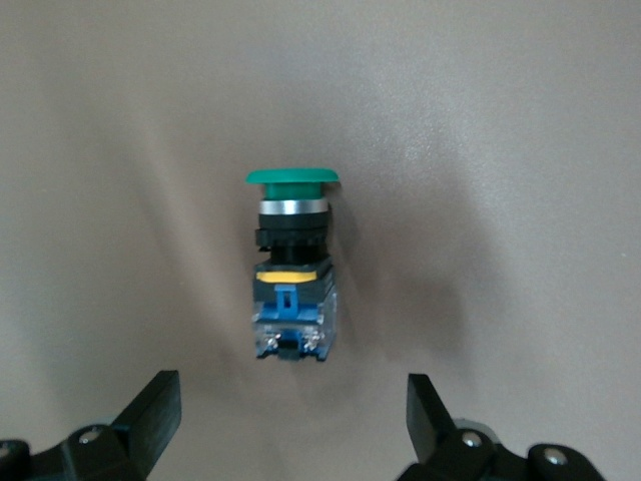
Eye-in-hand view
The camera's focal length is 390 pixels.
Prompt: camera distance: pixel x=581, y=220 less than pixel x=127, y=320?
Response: yes

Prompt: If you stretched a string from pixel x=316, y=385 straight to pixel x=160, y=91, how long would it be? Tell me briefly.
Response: The straight-line distance between pixel x=316, y=385 and pixel x=160, y=91 is 16.1 cm.

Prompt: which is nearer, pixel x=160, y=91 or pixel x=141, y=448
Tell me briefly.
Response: From the camera's viewpoint, the closer of pixel x=160, y=91 and pixel x=141, y=448 is pixel x=141, y=448.

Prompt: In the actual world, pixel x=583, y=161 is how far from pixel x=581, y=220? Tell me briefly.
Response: The distance separating pixel x=583, y=161 and pixel x=581, y=220 is roughly 2.4 cm.

